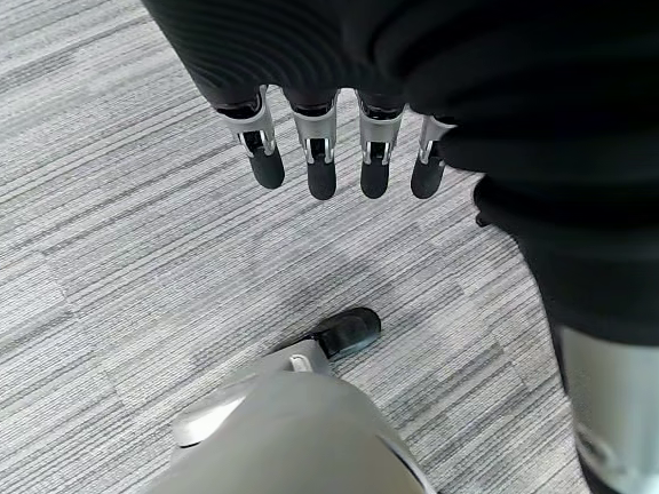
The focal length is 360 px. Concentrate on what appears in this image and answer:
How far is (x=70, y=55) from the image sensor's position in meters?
0.60

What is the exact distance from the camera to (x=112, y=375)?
1.686 ft

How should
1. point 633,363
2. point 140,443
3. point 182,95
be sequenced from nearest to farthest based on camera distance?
point 633,363, point 140,443, point 182,95

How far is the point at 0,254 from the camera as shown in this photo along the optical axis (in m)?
0.54

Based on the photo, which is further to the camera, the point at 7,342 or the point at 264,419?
the point at 7,342

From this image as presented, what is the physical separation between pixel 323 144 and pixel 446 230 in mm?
476

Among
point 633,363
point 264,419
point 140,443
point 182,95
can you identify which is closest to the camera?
point 633,363

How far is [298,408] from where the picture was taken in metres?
0.18

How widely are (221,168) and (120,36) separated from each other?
0.915ft

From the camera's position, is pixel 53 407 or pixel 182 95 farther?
pixel 182 95

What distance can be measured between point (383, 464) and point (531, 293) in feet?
1.75

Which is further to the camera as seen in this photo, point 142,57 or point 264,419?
point 142,57

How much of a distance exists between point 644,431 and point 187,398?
21.62 inches

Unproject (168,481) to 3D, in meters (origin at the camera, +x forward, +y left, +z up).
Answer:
(0.138, 0.062, -0.091)

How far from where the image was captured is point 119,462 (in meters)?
0.49

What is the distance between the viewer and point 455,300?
57.2cm

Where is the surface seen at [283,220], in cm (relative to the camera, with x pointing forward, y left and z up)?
(57.6, 7.3, 4.3)

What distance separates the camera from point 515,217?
6.7cm

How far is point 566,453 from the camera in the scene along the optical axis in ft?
1.75

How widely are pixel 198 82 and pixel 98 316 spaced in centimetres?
54.1

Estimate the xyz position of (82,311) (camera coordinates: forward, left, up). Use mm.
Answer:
(528, 354, -94)

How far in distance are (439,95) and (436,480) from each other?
0.60m

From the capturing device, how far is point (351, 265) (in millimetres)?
570
